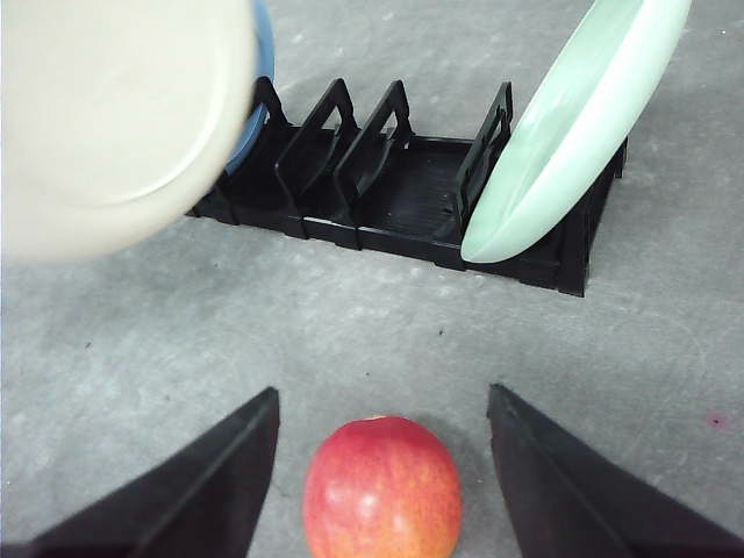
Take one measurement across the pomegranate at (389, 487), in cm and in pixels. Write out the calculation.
Real span ≈ 7.4 cm
Opposite edges: (305, 487), (459, 487)
Span in the image = 459 - 305 = 154 px
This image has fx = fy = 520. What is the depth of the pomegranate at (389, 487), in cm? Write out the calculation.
Distance = focal length * real span / span in the image = 520 * 7.4 / 154 = 25.0 cm
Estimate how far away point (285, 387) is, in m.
0.359
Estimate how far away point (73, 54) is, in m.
0.277
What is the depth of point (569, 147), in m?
0.217
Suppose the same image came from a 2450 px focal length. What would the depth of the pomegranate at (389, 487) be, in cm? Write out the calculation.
Distance = focal length * real span / span in the image = 2450 * 7.4 / 154 = 117.7 cm
